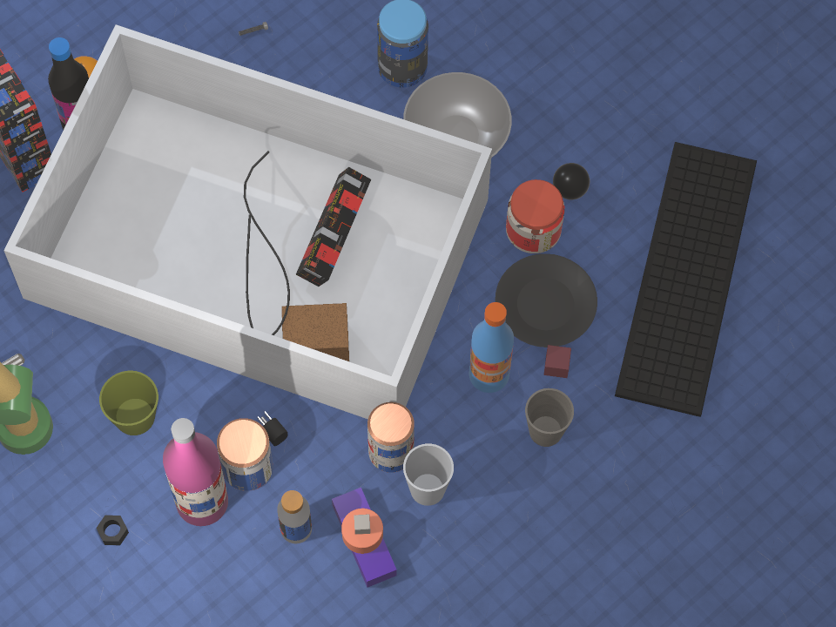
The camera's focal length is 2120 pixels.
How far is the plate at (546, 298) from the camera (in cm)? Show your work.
Real span ~ 14.9 cm
Endpoints: (527, 256), (567, 342)
Span in pixels = sqrt((567 - 527)**2 + (342 - 256)**2) = 95 px
Depth = focal length * real span / span in pixels = 2120 * 14.9 / 95 = 332.5 cm
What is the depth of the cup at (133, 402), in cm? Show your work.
Real span ~ 9.3 cm
Endpoints: (109, 378), (153, 422)
Span in pixels = sqrt((153 - 109)**2 + (422 - 378)**2) = 62 px
Depth = focal length * real span / span in pixels = 2120 * 9.3 / 62 = 318.0 cm
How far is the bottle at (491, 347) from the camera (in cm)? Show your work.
Real span ~ 5.9 cm
Endpoints: (471, 345), (512, 349)
Span in pixels = sqrt((512 - 471)**2 + (349 - 345)**2) = 41 px
Depth = focal length * real span / span in pixels = 2120 * 5.9 / 41 = 305.1 cm
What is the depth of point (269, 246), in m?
3.147
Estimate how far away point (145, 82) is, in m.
3.299
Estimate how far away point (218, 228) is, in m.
3.241
